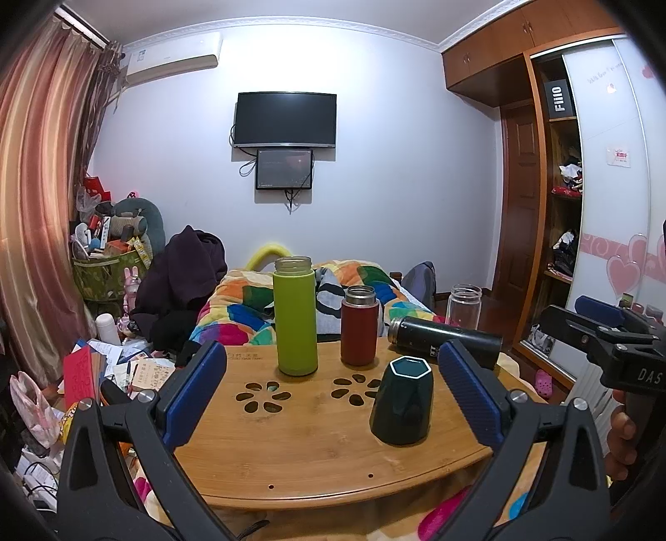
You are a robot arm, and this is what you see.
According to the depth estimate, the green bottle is 34.6 cm from the camera.
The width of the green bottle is 5.9 cm.
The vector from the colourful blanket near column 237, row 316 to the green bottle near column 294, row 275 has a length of 52.7 cm.
